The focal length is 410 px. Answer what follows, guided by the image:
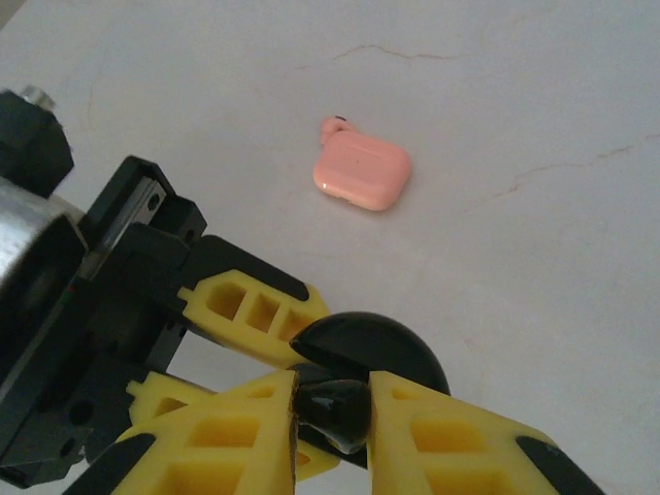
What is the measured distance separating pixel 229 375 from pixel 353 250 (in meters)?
0.111

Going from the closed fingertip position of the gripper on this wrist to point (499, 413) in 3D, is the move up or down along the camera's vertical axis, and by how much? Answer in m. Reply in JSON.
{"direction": "down", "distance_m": 0.053}

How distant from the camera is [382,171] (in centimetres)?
24.9

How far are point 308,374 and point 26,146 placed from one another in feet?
0.285

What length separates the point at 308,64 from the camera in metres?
0.316

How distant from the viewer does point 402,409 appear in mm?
72

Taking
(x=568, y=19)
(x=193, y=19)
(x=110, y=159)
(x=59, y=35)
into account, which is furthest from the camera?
(x=59, y=35)

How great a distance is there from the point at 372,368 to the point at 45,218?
79mm

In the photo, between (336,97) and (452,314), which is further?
(336,97)

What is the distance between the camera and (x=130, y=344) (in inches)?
5.04

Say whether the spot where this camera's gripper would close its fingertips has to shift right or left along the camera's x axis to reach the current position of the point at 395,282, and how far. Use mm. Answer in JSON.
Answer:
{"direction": "right", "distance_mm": 39}

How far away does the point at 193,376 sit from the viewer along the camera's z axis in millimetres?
260

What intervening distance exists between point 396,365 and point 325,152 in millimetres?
186

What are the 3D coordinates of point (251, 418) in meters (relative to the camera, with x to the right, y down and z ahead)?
(-0.013, 0.030, 0.070)

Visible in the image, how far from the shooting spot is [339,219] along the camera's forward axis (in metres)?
0.268

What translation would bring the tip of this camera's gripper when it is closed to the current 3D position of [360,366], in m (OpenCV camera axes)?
(0.007, -0.002, 0.014)

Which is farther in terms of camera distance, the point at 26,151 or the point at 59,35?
the point at 59,35

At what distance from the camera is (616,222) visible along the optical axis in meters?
0.224

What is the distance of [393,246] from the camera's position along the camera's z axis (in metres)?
0.253

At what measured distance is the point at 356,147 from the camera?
0.845ft

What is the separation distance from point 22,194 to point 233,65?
1.024 feet

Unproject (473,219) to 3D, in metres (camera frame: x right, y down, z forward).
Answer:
(0.088, -0.017, 0.245)

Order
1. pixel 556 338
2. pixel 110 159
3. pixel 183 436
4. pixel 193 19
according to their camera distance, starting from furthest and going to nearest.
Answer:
1. pixel 193 19
2. pixel 110 159
3. pixel 556 338
4. pixel 183 436

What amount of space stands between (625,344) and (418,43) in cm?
23.5

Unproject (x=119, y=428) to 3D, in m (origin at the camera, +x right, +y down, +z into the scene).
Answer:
(-0.055, 0.048, 0.106)

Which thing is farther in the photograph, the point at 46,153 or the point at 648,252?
the point at 648,252

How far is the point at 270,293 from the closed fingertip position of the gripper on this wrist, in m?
0.043
